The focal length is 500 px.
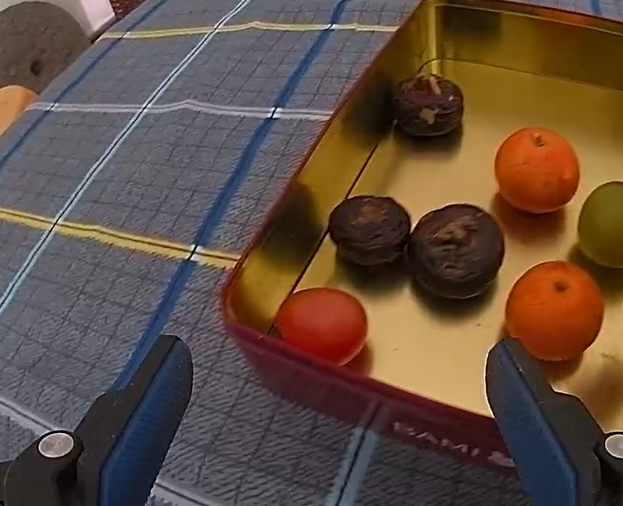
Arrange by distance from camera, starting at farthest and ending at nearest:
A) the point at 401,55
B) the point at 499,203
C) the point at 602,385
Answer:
the point at 401,55, the point at 499,203, the point at 602,385

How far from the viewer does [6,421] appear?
0.651 ft

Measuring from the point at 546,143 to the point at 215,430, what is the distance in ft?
0.597

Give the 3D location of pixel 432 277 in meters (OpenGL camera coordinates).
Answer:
(0.047, -0.010, -0.191)

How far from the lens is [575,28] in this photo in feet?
0.783

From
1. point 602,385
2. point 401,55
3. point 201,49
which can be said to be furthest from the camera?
point 201,49

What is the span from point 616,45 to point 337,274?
20.8 centimetres

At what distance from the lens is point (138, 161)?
29.6 centimetres

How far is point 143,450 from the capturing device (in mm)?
84

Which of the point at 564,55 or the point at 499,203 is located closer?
the point at 499,203

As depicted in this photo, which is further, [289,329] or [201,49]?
[201,49]

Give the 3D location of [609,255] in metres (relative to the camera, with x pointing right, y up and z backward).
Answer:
(0.120, -0.003, -0.178)

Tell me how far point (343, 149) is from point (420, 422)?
0.423ft

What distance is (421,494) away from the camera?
0.507ft

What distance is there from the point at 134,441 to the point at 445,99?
0.223 metres

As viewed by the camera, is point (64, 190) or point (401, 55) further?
point (64, 190)

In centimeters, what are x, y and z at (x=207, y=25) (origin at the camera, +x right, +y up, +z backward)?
(-9.3, 19.6, -39.9)

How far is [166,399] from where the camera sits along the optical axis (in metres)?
0.097

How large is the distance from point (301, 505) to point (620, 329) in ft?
0.460

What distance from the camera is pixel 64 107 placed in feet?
1.187

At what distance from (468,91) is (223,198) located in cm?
15.7

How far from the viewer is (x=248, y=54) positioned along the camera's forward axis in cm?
35.2

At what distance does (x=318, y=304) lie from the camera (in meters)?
0.176
